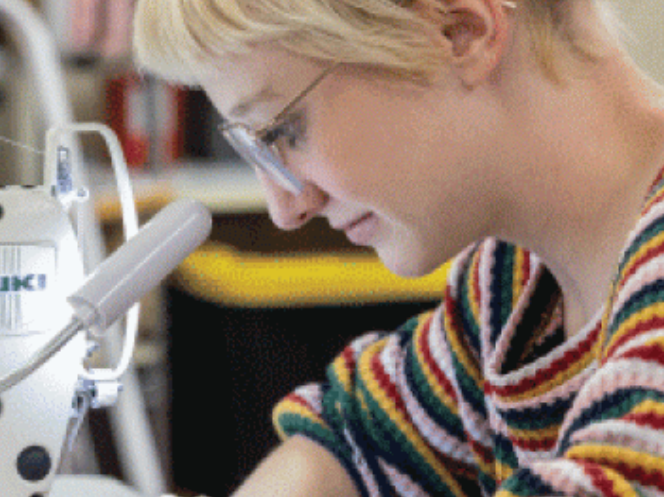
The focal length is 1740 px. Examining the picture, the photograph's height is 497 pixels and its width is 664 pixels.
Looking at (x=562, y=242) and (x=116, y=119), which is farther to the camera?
(x=116, y=119)

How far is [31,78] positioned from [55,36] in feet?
2.36

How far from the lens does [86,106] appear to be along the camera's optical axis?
385 centimetres

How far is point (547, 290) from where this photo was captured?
3.55 feet

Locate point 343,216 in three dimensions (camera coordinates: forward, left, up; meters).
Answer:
(1.01, -0.01, 0.02)

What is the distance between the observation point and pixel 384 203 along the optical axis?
960 mm

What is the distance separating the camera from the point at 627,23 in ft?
3.40

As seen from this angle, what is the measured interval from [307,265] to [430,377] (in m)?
1.33

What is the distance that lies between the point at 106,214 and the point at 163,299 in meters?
1.54

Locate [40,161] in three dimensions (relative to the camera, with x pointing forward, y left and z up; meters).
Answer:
(1.03, 0.17, 0.05)

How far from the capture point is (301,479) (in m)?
1.17

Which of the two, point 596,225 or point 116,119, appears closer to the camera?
point 596,225

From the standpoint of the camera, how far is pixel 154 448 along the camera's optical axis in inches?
95.8

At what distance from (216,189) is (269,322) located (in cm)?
73

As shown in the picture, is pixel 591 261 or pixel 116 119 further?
pixel 116 119

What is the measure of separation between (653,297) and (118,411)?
2.83ft

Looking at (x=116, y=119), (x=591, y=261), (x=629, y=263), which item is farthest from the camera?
(x=116, y=119)

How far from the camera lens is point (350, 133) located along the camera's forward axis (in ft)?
3.10

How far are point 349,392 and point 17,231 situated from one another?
0.33 m

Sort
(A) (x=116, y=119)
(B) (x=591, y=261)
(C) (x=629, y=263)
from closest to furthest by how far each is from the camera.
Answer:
(C) (x=629, y=263) < (B) (x=591, y=261) < (A) (x=116, y=119)

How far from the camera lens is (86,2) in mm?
3371

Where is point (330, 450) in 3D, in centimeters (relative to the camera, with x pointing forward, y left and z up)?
(120, 0, -14)

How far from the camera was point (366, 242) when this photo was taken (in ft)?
3.36
